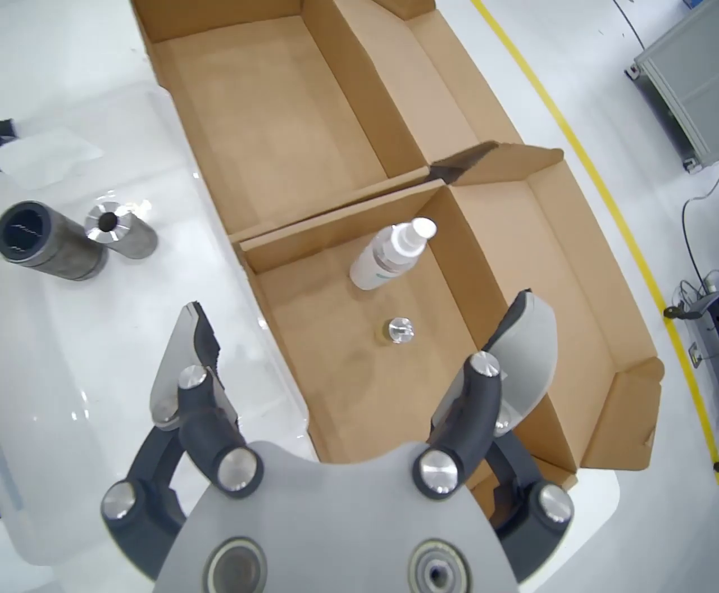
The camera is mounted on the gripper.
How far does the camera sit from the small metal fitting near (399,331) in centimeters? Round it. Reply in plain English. The camera is separated from the small metal fitting near (399,331) by 25 centimeters.
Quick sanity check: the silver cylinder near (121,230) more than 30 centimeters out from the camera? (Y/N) N
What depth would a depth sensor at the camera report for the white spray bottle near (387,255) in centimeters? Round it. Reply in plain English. From the viewpoint of this photo, the white spray bottle near (387,255) is 20 centimeters away.
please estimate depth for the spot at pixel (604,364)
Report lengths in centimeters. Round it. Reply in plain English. The spot at pixel (604,364) is at a depth of 34 centimeters.
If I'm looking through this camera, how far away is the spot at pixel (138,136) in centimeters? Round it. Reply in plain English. The camera is separated from the spot at pixel (138,136) by 23 centimeters.
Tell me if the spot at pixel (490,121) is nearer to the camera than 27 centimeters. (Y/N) N
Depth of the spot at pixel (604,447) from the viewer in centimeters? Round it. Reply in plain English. Looking through the camera, the spot at pixel (604,447) is about 25 centimeters away.
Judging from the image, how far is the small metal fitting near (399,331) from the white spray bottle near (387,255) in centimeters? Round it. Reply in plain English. The distance from the small metal fitting near (399,331) to the white spray bottle near (387,255) is 8 centimeters.
